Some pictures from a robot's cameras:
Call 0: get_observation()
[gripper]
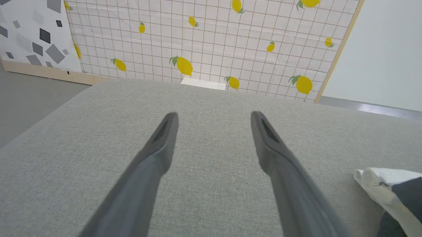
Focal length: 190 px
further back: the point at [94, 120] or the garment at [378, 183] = the point at [94, 120]
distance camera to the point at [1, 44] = 37.3 inches
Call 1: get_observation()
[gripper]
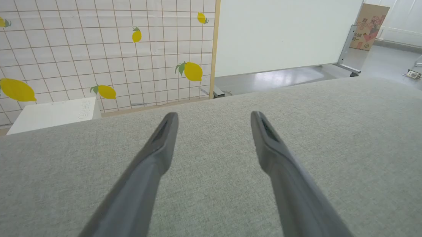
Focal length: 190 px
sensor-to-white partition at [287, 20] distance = 40.7 inches
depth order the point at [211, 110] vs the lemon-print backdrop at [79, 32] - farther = the lemon-print backdrop at [79, 32]
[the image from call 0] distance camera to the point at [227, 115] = 13.3 inches
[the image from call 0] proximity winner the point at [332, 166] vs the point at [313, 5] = the point at [332, 166]
